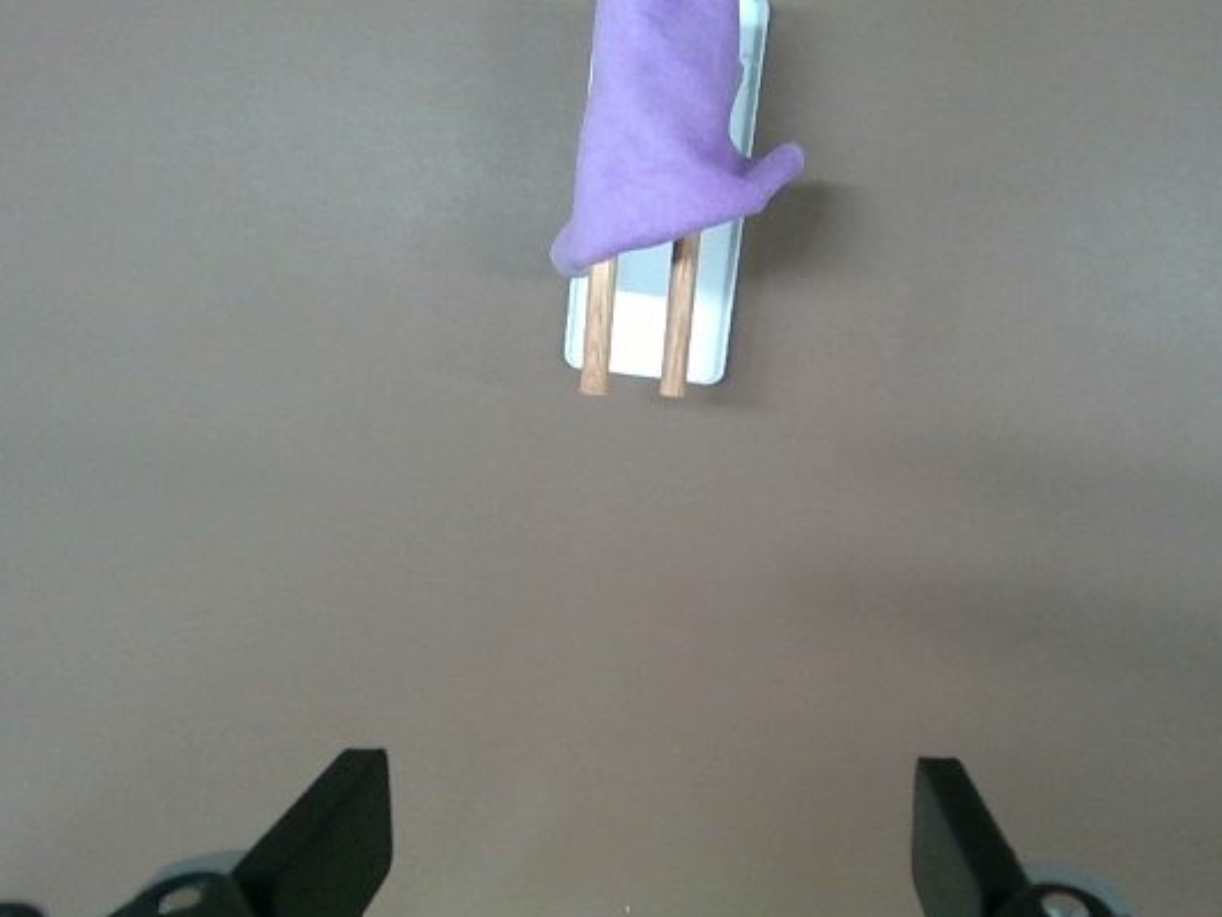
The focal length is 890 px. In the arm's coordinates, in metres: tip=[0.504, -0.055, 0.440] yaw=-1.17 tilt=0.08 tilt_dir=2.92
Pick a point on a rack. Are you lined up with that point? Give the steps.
Rack: at (598, 332)
Where the gripper would land: (726, 462)
Offset right in the picture ≈ -0.060 m
Offset up in the picture ≈ 0.089 m
Picture right, in the arm's axes = (cos(yaw), sin(yaw)) = (cos(-1.17), sin(-1.17)) = (0.390, -0.921)
Picture up, in the arm's axes = (-sin(yaw), cos(yaw)) = (0.921, 0.390)
Move = offset right × picture right + offset up × picture up = -0.060 × (0.390, -0.921) + 0.089 × (0.921, 0.390) = (0.059, 0.090) m
New position = tip + move = (0.504, -0.055) + (0.059, 0.090) = (0.563, 0.035) m
Length of the move = √(0.059² + 0.090²) = 0.108 m
Lined up (within 0.02 m)? 0.108 ≥ 0.02, so no
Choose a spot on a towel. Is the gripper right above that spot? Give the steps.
Towel: at (648, 111)
Where the gripper would land: (726, 462)
Offset right in the picture ≈ -0.029 m
Offset up in the picture ≈ 0.191 m
Picture right, in the arm's axes = (cos(yaw), sin(yaw)) = (cos(-1.17), sin(-1.17)) = (0.390, -0.921)
Picture up, in the arm's axes = (-sin(yaw), cos(yaw)) = (0.921, 0.390)
Move = offset right × picture right + offset up × picture up = -0.029 × (0.390, -0.921) + 0.191 × (0.921, 0.390) = (0.165, 0.101) m
New position = tip + move = (0.504, -0.055) + (0.165, 0.101) = (0.669, 0.046) m
Length of the move = √(0.165² + 0.101²) = 0.193 m
Lined up (within 0.02 m)? 0.193 ≥ 0.02, so no
